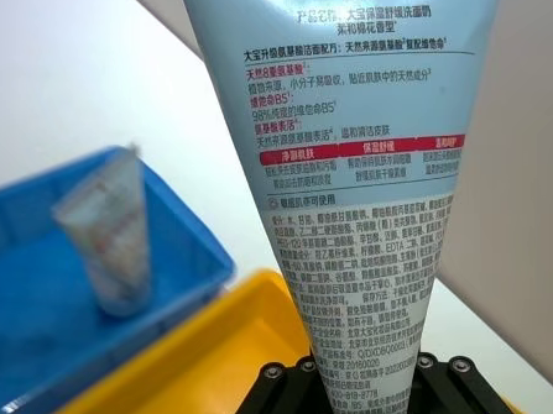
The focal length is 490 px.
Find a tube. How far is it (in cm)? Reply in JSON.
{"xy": [102, 214], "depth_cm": 29.9}
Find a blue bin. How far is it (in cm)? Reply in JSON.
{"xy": [34, 340], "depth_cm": 39.9}
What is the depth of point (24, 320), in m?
0.406
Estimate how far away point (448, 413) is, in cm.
13.8
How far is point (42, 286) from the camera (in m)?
0.427
